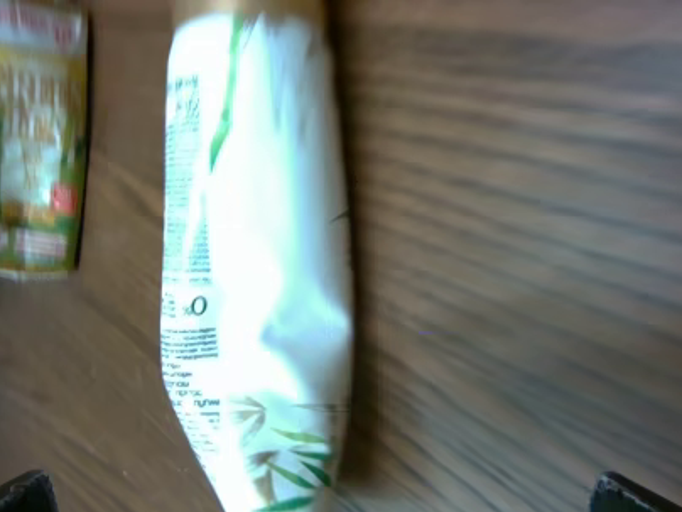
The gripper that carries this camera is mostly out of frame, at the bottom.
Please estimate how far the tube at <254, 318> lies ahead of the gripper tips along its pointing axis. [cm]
7.9 cm

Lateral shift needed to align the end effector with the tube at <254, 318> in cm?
left 2.0 cm

